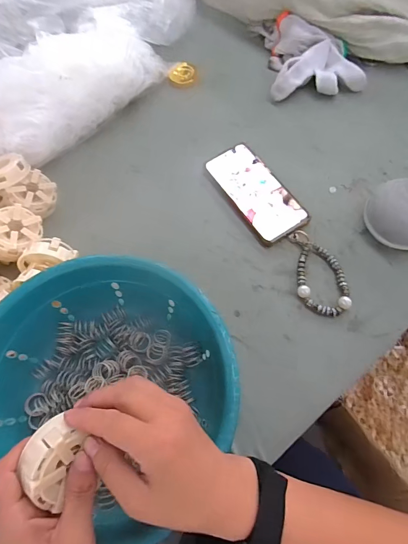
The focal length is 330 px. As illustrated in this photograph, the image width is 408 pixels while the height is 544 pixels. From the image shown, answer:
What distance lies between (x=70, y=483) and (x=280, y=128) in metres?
0.53

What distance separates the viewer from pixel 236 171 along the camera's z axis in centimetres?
49.7

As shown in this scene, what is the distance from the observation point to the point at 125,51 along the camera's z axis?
523 mm

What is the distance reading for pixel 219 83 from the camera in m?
0.58

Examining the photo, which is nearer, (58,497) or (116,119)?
(58,497)

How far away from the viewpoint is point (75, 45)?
47.2 centimetres

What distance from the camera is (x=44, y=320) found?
1.277ft

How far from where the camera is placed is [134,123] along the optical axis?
0.55m

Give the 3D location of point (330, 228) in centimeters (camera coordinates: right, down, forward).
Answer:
(17.8, -6.1, 47.0)

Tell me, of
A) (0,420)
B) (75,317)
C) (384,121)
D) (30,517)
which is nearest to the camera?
(30,517)

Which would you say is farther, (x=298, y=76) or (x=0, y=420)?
(x=298, y=76)

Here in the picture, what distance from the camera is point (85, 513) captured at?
0.765 ft

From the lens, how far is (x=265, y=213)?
0.47 m

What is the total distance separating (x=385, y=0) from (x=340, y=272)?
1.499 ft

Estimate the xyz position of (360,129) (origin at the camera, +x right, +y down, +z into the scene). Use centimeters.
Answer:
(24.7, -22.6, 52.7)

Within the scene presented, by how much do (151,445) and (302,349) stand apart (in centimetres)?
24.2

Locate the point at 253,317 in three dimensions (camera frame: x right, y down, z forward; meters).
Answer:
(0.063, 0.058, 0.423)

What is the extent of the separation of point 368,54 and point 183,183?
15.77 inches

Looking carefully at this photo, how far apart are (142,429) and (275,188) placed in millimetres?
373

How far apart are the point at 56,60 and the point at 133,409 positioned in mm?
474

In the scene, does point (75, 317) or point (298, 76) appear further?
point (298, 76)

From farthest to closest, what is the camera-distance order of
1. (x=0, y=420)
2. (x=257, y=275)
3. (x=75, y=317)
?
(x=257, y=275)
(x=75, y=317)
(x=0, y=420)

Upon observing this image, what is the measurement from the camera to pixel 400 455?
0.84 m
